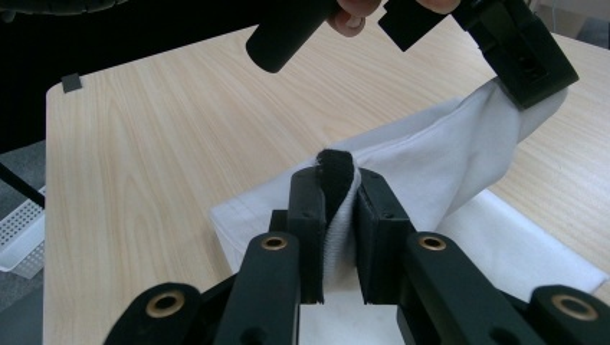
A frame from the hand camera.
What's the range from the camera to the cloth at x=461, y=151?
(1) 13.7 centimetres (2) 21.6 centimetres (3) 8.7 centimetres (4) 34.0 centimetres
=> 1
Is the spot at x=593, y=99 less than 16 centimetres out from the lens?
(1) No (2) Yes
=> 1
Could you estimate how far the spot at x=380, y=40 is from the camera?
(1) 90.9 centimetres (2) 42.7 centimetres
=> 2
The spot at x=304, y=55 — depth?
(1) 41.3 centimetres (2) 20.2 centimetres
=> 1
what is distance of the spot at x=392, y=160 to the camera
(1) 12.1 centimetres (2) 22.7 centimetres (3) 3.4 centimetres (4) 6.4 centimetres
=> 1
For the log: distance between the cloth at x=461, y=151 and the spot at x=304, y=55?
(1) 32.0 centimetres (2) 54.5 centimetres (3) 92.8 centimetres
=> 1
